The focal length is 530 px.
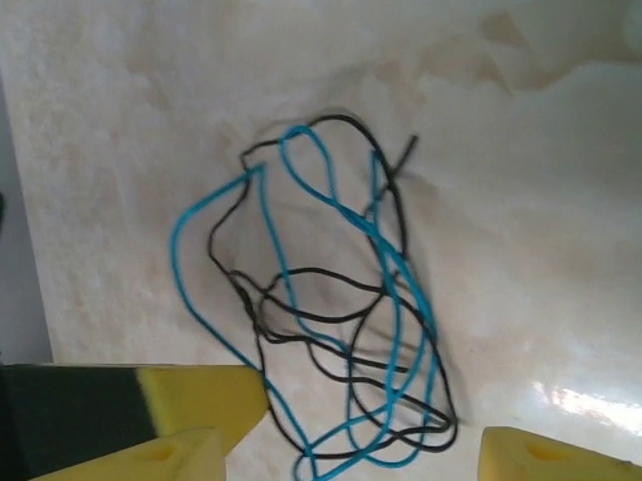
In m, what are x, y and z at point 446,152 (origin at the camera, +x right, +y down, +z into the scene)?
(0.035, -0.024, 0.145)

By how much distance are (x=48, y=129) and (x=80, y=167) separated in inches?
2.71

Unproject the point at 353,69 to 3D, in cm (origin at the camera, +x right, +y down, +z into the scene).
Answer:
(1.0, -5.4, 16.6)

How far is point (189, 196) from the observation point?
260 millimetres

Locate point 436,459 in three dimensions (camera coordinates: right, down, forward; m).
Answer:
(0.038, 0.071, 0.167)

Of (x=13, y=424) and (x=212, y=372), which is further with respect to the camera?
(x=212, y=372)

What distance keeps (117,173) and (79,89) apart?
0.071 m

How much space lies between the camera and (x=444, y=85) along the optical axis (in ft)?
0.466

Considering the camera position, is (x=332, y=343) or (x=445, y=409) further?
(x=332, y=343)

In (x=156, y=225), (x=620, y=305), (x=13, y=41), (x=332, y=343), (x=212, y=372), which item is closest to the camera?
(x=620, y=305)

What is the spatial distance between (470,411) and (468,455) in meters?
0.015

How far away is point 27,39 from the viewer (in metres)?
0.412

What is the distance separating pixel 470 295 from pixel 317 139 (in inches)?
3.00

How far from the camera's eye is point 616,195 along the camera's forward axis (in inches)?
4.44

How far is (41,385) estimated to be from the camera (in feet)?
0.430

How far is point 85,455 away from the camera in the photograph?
12.8 cm

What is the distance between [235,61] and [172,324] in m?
0.157

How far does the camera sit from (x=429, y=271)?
15.6 centimetres

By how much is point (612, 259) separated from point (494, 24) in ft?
0.208

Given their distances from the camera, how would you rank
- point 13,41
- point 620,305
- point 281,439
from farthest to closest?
point 13,41, point 281,439, point 620,305

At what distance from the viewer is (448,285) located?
0.152 meters

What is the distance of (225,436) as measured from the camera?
14.5 centimetres

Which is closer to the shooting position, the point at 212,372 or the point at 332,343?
the point at 212,372
